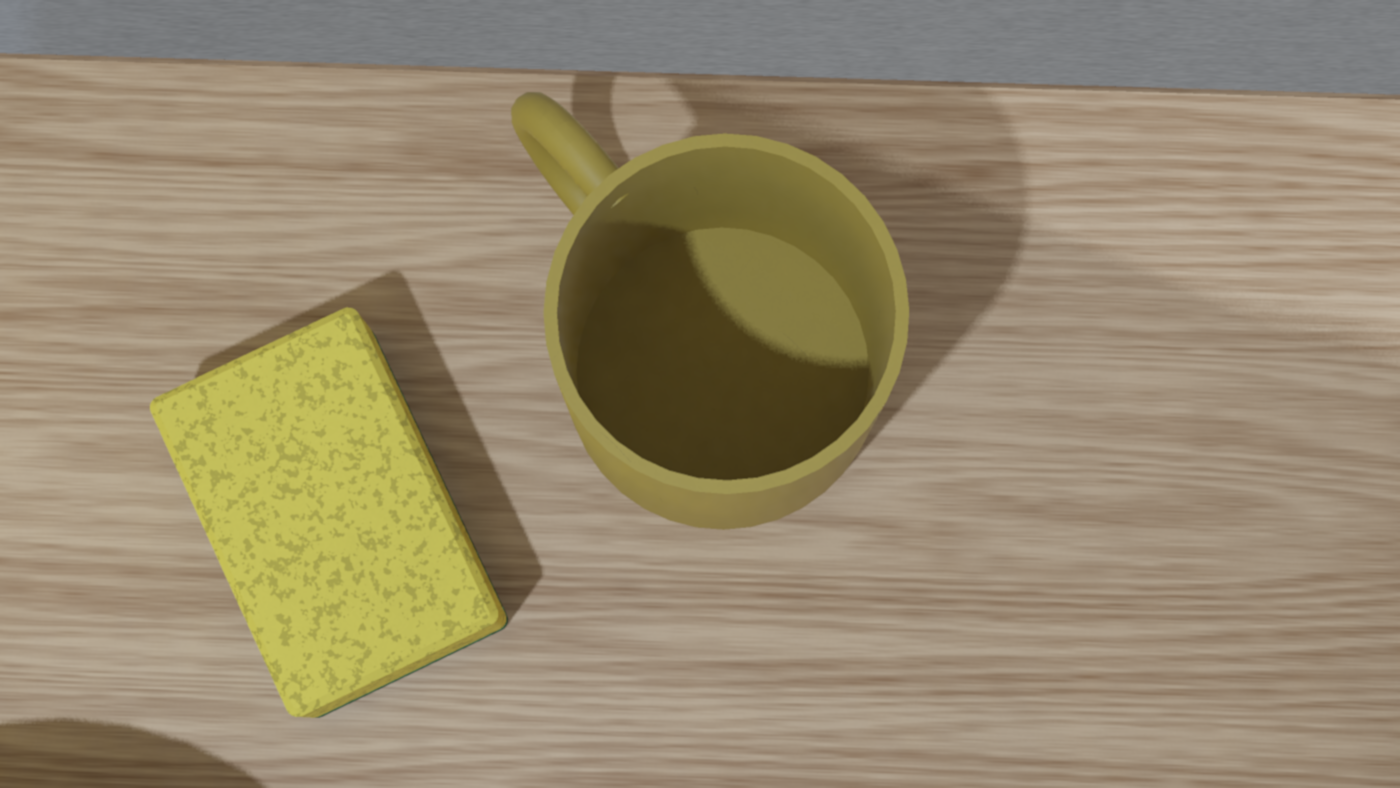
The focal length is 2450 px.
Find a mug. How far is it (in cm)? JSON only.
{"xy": [716, 317], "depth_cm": 63.9}
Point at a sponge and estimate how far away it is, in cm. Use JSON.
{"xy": [328, 515], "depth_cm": 60.1}
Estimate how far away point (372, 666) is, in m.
0.60
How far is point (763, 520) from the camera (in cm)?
62.5
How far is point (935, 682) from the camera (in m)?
0.63
